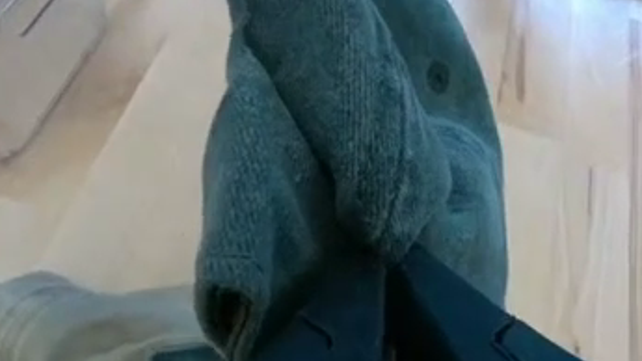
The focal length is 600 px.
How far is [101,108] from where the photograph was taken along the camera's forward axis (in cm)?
38.8

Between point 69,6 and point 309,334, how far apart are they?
0.426m

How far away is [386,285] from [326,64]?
0.149ft

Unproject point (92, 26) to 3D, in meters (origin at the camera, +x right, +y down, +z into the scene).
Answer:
(-0.162, -0.108, 0.423)

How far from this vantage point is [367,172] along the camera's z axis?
104 millimetres

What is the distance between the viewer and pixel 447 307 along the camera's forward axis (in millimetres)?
78

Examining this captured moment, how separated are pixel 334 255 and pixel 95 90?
1.091ft

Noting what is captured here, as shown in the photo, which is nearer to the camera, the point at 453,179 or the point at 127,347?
the point at 453,179

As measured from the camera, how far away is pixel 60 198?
352 mm

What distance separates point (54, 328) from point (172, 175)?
132 mm

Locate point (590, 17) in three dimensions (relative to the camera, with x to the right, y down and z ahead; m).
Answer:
(0.215, -0.130, 0.475)

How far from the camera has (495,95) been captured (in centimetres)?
42.2

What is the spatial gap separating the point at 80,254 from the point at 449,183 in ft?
0.881

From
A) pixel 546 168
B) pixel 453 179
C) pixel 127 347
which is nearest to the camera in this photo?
pixel 453 179

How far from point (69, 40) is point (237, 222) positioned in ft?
1.200

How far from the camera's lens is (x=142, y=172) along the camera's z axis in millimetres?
366

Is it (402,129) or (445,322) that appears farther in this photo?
(402,129)

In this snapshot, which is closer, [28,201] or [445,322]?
[445,322]

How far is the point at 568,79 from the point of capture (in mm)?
437

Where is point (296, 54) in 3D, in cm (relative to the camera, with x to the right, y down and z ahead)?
(-0.5, -2.4, 11.5)

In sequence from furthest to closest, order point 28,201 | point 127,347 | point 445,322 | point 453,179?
point 28,201 → point 127,347 → point 453,179 → point 445,322

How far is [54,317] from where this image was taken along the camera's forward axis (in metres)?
0.257

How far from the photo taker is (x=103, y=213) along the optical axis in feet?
1.145
